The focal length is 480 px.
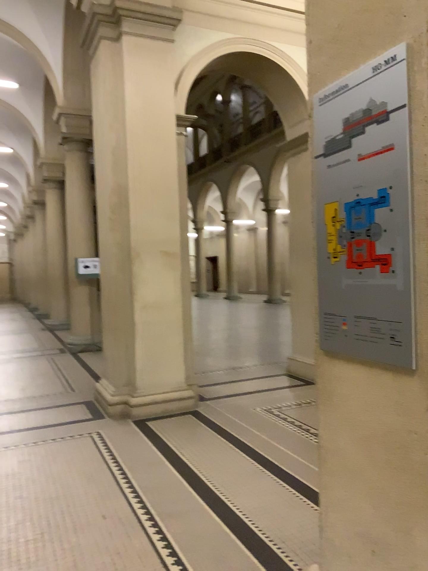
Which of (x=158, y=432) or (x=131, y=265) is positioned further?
(x=131, y=265)

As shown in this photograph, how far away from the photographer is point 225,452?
3818 millimetres

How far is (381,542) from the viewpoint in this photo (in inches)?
57.6

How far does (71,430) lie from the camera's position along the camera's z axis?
4.47 meters

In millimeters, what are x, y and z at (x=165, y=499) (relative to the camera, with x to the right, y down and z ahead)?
(-309, 1415, 3053)

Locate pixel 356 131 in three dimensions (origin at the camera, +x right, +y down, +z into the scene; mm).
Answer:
(447, -459, 1479)

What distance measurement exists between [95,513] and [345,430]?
6.52ft

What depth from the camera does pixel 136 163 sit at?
194 inches

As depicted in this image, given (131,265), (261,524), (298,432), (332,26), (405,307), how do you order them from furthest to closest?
1. (131,265)
2. (298,432)
3. (261,524)
4. (332,26)
5. (405,307)

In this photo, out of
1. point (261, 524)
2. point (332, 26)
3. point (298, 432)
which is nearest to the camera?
point (332, 26)

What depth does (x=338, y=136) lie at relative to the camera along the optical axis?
156 centimetres

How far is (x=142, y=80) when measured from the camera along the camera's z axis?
4.92 m

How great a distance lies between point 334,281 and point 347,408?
0.43m

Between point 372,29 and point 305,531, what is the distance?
2.44 metres

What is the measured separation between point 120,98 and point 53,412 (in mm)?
3289

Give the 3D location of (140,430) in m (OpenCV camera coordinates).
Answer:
(-0.67, 1.40, 4.41)

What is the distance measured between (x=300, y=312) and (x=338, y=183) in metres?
0.49

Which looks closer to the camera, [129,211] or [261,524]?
[261,524]

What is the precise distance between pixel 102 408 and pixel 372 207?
4.08 m

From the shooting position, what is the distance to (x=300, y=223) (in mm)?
1755

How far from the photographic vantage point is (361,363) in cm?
152

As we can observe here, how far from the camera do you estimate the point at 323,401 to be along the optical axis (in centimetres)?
166
